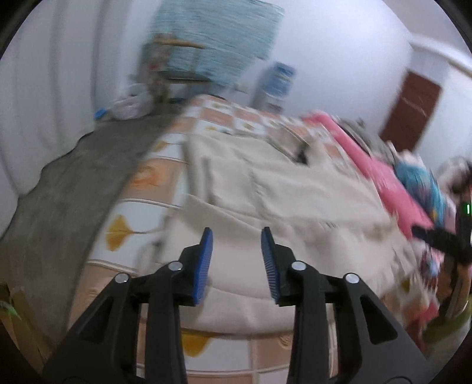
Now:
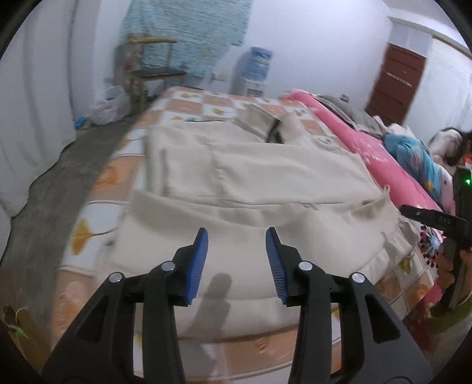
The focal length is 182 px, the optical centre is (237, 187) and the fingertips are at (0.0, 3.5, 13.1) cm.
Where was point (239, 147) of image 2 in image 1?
[274, 165]
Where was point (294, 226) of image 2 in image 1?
[320, 242]
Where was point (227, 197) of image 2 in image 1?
[265, 211]
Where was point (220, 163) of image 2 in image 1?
[259, 179]
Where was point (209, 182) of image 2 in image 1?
[249, 195]
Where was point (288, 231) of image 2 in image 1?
[315, 246]
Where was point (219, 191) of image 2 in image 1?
[258, 205]
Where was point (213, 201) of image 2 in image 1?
[253, 213]
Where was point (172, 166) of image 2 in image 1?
[215, 176]
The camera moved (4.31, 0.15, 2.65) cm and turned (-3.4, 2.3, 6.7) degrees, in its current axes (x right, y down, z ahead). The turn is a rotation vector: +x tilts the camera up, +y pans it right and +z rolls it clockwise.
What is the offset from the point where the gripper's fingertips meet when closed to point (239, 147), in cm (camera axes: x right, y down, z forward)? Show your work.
In image 1: (274, 165)
Lens distortion: small
Corrected for the turn = (274, 165) rotated by (3.4, -2.3, -6.7) degrees = (263, 150)
Shift in x = 263 - 239 = 24 px
Pixels from centre = 263 - 237 = 26 px
Depth = (focal length × move right - pixels from centre × move ahead) / shift = (182 × 4.31 - 26 × 2.65) / 24 = (784.42 - 68.9) / 24 = 715.52 / 24 = 29.8 cm
Right of the camera ≈ 0.4 cm
Down from the camera ≈ -6.8 cm
Offset = (right, down, depth) - fingertips = (0.4, -6.8, 29.8) - (0.0, 3.5, 13.1) = (0.4, -10.3, 16.7) cm
Between the fingers? no
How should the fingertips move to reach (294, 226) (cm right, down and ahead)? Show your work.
In image 1: (320, 242)
Lens distortion: too large to triangulate
Depth by eye ≈ 20.2 cm
Right of the camera ≈ 6.7 cm
Down from the camera ≈ 4.5 cm
Offset = (right, down, depth) - fingertips = (6.7, 4.5, 20.2) - (0.0, 3.5, 13.1) = (6.7, 1.0, 7.1) cm
Between the fingers? no
